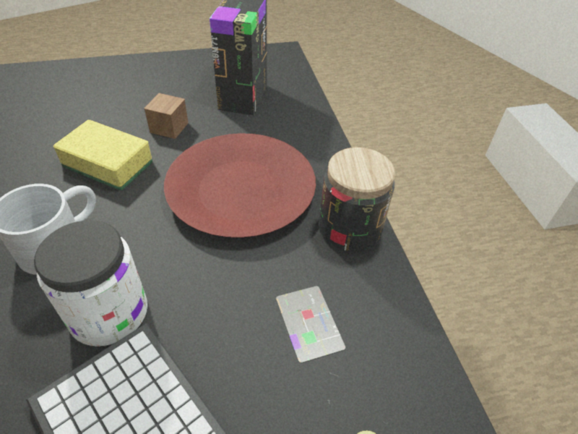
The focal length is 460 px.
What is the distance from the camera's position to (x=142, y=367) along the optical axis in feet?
1.517

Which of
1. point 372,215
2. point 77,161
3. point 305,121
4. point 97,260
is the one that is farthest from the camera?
point 305,121

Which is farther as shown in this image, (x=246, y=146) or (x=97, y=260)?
(x=246, y=146)

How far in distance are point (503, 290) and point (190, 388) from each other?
56.31 inches

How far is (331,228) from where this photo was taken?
0.572 m

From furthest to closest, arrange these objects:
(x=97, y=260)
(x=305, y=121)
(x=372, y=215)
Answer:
(x=305, y=121) > (x=372, y=215) > (x=97, y=260)

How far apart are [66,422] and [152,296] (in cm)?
15.5

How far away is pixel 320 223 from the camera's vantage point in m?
0.598

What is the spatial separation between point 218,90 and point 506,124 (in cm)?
156.5

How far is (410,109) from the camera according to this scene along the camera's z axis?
2336mm

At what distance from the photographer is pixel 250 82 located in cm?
74.1

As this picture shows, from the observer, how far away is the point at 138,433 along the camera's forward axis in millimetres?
418

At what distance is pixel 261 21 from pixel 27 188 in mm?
426

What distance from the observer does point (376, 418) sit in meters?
0.451

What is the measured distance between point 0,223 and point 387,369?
0.468 m

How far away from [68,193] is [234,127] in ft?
0.982

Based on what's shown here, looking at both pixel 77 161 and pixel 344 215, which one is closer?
pixel 344 215

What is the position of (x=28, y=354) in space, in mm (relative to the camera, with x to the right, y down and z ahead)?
(-276, 145, 483)

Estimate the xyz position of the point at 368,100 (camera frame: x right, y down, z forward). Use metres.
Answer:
(0.413, -0.608, 2.382)

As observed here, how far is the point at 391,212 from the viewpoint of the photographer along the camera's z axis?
1.838m

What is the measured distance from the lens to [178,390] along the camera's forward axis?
445mm

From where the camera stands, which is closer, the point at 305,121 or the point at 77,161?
the point at 77,161

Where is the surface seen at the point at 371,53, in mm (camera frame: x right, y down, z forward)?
(493, -976, 2725)
